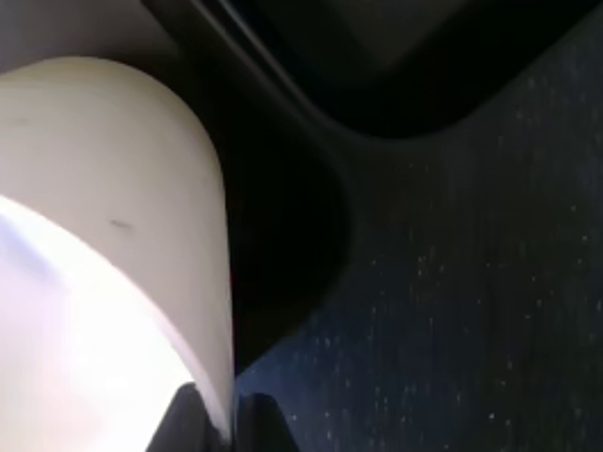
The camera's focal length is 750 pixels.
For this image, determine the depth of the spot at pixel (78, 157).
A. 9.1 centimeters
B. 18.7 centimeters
A. 9.1 centimeters
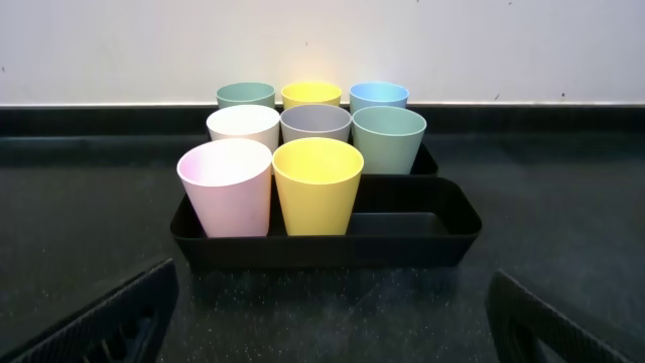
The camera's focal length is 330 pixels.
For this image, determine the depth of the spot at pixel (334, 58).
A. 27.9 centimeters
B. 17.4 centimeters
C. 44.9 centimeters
C. 44.9 centimeters
